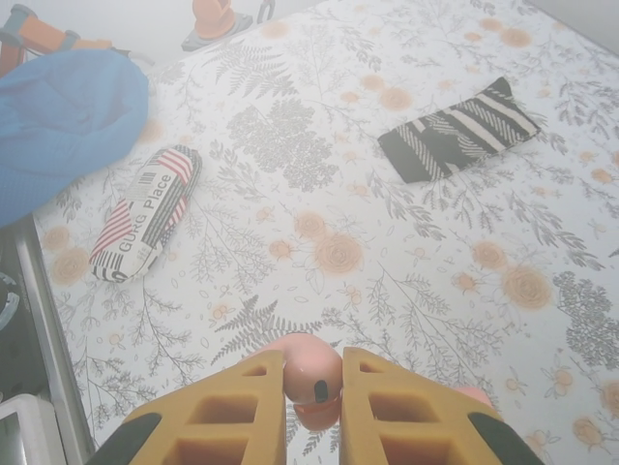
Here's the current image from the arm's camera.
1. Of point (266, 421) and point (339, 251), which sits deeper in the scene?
Point (339, 251).
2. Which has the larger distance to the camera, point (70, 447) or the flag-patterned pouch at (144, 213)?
The flag-patterned pouch at (144, 213).
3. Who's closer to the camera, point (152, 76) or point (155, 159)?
Point (155, 159).
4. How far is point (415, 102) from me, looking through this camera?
46.2 cm.
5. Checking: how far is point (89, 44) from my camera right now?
52.1 cm.
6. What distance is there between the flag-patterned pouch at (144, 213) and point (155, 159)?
7.1 cm.
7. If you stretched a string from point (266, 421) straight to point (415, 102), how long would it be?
46.2 cm.
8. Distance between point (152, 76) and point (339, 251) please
36.2 cm.
